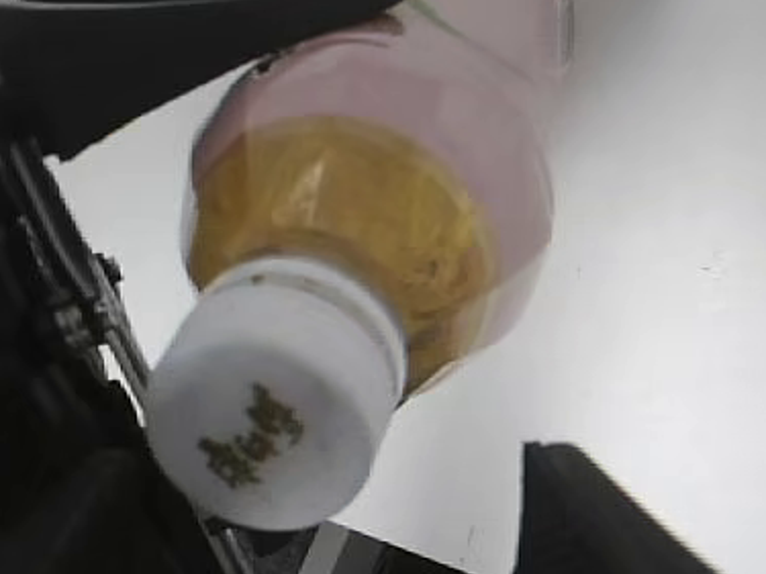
[request] Suppose the cap at pixel (274, 419) is rotated so it points at the bottle at pixel (391, 162). Does it then point left or right in the camera's view?
[reply] right
[request] If the gripper were directly over the cap at pixel (274, 419) but should be over the bottle at pixel (391, 162), which way should it shift to correct the error, left or right?
[reply] right
